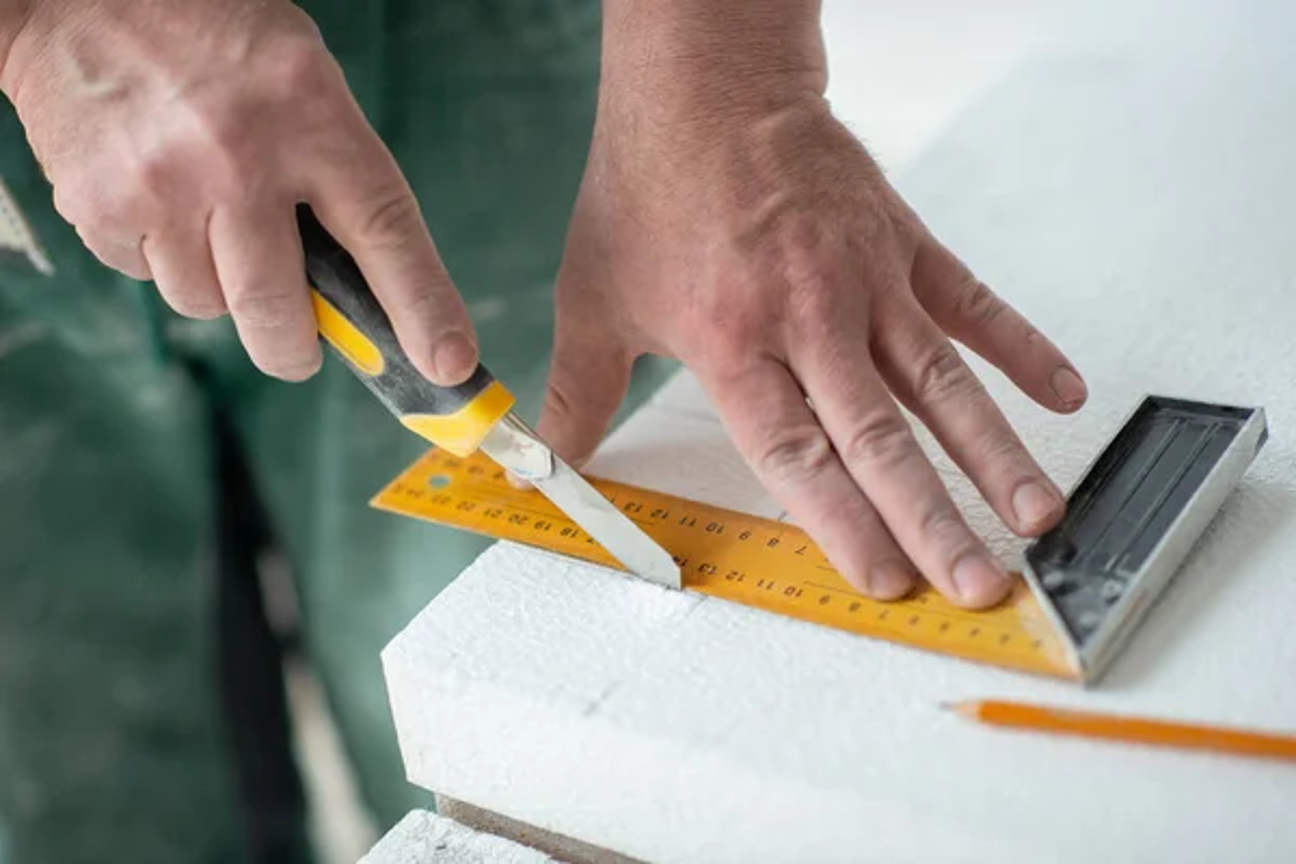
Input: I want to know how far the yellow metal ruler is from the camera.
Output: Roughly 64.6 centimetres.
